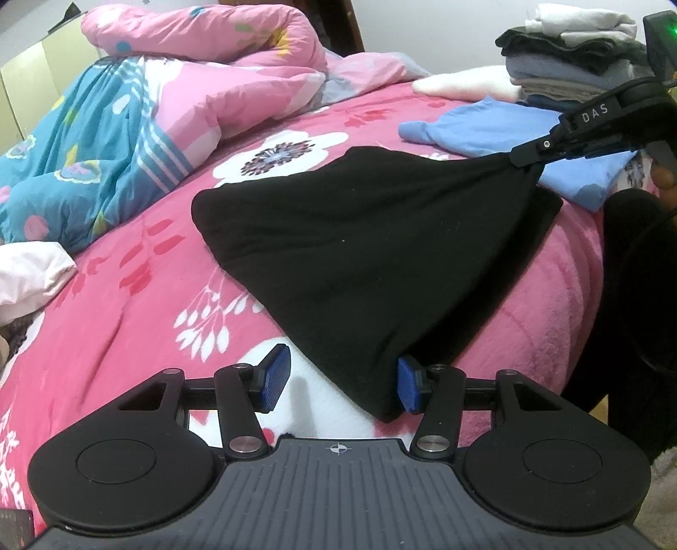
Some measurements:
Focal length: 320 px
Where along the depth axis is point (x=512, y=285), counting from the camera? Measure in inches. 7.3 in
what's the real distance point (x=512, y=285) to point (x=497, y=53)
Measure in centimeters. 155.7 cm
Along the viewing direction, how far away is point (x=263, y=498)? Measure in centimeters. 4.7 cm
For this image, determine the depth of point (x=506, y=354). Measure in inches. 6.5 in
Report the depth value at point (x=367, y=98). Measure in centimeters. 67.0 cm
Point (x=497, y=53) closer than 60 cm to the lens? no
